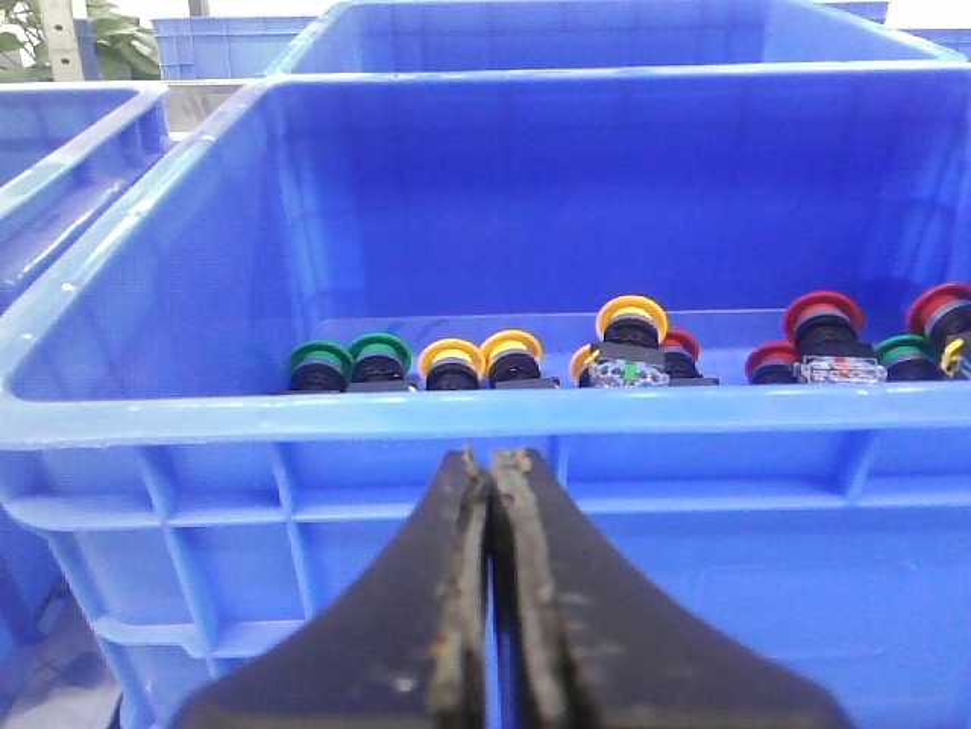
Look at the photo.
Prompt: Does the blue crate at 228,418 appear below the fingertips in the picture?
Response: No.

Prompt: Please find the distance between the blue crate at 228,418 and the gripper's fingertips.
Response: It's 0.072 m.

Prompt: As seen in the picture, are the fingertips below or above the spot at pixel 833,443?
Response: In the picture, the fingertips are below the spot at pixel 833,443.

